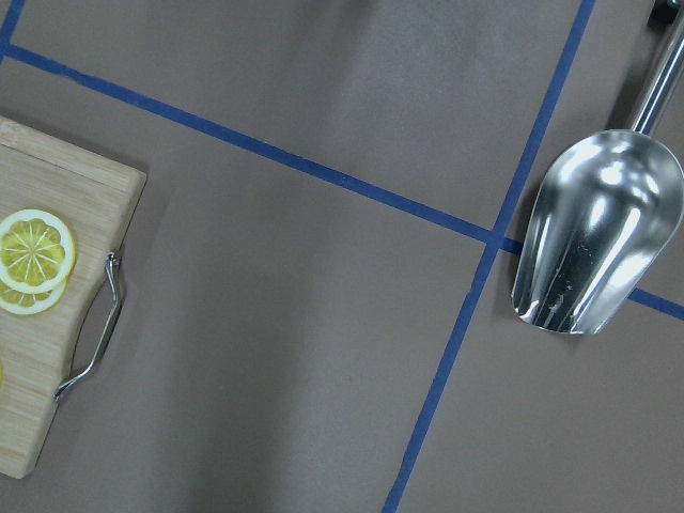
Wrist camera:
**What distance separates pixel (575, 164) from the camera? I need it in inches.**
13.5

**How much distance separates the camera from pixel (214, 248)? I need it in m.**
0.367

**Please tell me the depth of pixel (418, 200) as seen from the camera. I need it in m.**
0.368

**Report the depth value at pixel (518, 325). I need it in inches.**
14.5

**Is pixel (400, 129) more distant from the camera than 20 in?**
no

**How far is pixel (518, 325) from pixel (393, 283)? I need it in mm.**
98

